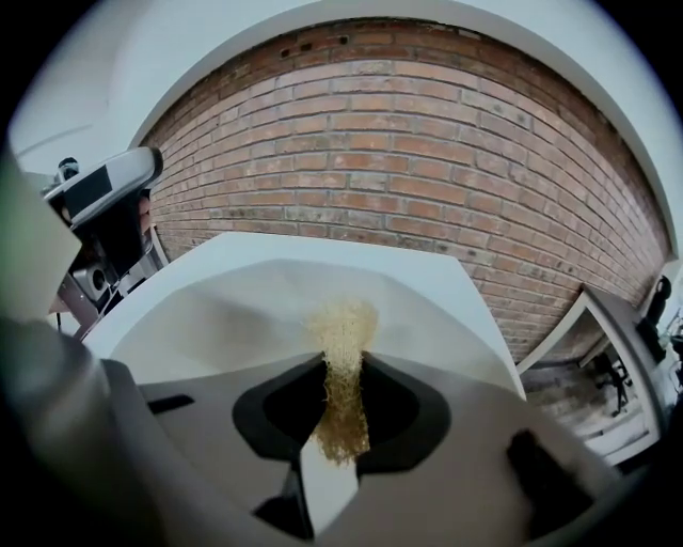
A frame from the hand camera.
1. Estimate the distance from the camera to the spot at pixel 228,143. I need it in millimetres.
463mm.
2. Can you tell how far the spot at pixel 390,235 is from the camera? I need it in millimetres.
522mm.
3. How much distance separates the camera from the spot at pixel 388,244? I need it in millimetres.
538mm.
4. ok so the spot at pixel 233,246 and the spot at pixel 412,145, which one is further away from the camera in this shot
The spot at pixel 233,246.
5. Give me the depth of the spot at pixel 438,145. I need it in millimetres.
337mm.
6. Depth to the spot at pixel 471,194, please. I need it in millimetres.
378mm.
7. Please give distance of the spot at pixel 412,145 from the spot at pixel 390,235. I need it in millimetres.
282mm.
